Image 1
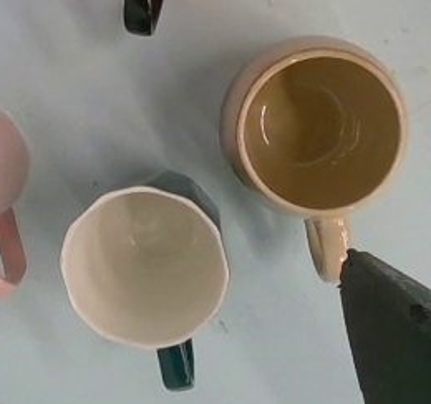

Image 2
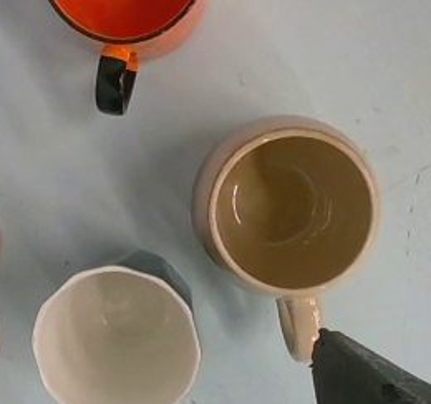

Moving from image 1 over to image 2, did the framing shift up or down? up
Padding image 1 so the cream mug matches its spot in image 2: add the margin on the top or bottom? top
